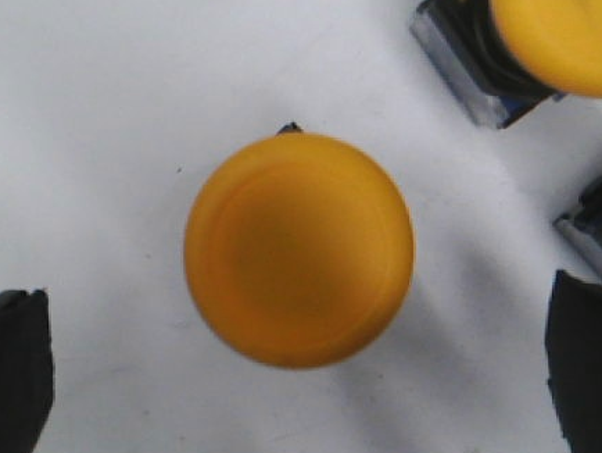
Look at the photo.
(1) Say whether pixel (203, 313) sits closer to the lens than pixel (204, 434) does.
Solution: yes
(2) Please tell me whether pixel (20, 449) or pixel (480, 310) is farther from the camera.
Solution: pixel (480, 310)
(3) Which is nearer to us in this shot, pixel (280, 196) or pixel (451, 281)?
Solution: pixel (280, 196)
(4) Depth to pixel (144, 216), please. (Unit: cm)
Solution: approx. 18.4 cm
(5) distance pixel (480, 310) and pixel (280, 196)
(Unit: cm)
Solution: approx. 9.8 cm
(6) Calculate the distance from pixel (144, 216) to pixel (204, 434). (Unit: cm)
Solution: approx. 6.1 cm
